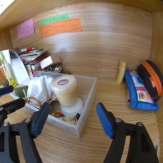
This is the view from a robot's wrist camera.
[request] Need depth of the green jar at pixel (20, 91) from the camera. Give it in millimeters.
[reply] 210
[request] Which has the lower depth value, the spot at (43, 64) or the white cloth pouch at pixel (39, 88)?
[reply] white cloth pouch at pixel (39, 88)
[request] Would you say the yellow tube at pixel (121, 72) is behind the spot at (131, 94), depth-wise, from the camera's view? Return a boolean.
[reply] True
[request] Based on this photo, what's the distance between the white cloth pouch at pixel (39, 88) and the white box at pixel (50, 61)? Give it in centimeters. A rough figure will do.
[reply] 15
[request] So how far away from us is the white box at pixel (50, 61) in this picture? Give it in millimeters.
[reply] 314
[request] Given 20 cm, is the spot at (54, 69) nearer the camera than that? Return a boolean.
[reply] False
